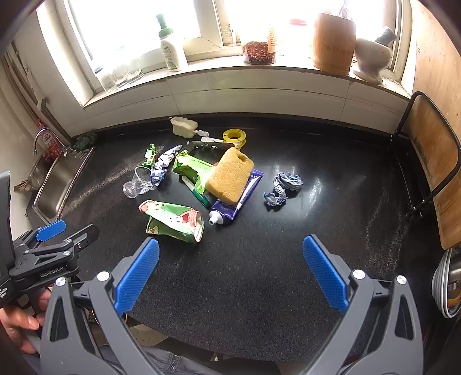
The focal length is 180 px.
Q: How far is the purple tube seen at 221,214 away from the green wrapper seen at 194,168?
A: roughly 10.6 centimetres
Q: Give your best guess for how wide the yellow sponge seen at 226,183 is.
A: roughly 6.2 centimetres
